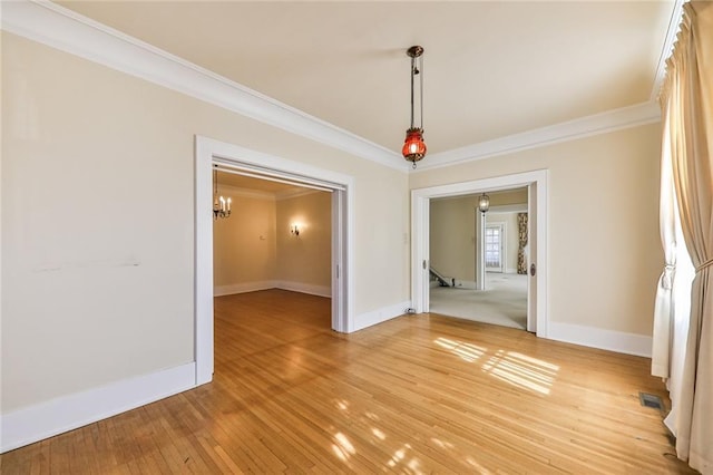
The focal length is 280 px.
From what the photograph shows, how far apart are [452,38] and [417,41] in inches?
9.9

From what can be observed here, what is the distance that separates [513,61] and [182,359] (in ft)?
12.2

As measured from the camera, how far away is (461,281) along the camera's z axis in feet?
26.7

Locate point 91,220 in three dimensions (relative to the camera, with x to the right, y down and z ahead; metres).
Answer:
(-1.87, -0.12, 2.00)

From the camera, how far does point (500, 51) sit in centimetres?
218

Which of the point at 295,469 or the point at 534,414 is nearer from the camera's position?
the point at 295,469

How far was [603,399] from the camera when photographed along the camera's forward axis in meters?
2.29

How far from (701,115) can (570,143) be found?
227 cm

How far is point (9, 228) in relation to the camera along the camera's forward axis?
5.65 feet

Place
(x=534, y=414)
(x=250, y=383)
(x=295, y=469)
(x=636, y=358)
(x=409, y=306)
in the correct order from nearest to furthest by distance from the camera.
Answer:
1. (x=295, y=469)
2. (x=534, y=414)
3. (x=250, y=383)
4. (x=636, y=358)
5. (x=409, y=306)

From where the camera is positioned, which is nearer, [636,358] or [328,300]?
[636,358]

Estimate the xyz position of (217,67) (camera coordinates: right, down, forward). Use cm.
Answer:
(-117, -143, 239)

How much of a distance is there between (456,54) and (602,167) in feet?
8.29

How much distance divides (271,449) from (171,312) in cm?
137

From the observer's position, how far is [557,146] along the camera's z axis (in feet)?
12.1

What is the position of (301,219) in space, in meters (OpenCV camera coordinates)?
(-1.47, -0.49, 7.56)

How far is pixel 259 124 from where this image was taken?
2.98 meters

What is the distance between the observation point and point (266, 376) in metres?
2.71

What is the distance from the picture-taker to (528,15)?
1.83m

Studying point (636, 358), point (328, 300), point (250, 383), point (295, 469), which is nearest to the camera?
point (295, 469)

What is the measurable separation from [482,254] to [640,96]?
209 inches

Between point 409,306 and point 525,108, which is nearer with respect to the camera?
point 525,108

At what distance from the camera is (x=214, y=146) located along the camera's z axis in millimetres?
2617
